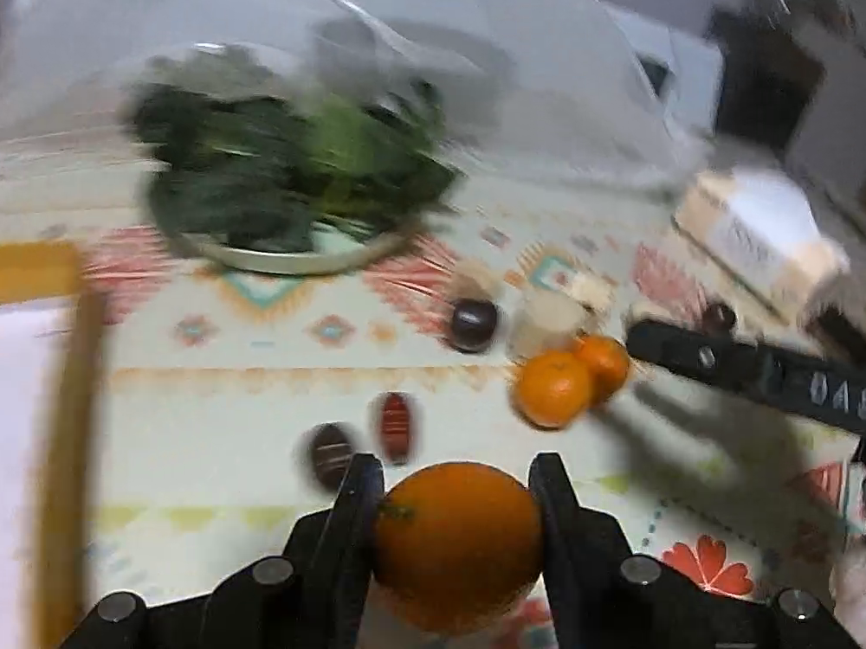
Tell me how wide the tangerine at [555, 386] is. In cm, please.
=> Something like 3.7 cm.
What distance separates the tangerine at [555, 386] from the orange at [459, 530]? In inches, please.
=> I'd say 5.9 in.
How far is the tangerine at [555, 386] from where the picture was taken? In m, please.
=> Estimated at 0.233 m.
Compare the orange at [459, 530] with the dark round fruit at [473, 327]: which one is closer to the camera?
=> The orange is closest.
